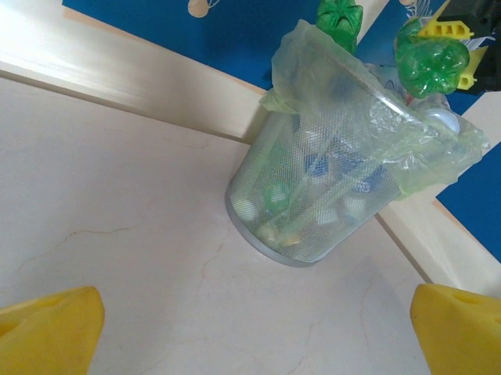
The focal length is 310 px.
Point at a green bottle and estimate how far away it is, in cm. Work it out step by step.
Position in the image: (338, 16)
Edge pixels: (317, 19), (359, 28)
Size in pixels = √((359 - 317)² + (28 - 19)²) = 43 px
Physical size ≈ 5.5 cm
Distance = focal length · physical size / size in pixels = 310 · 5.5 / 43 = 39.7 cm
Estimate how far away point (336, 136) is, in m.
0.36
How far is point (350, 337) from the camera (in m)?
0.44
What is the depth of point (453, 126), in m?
0.34
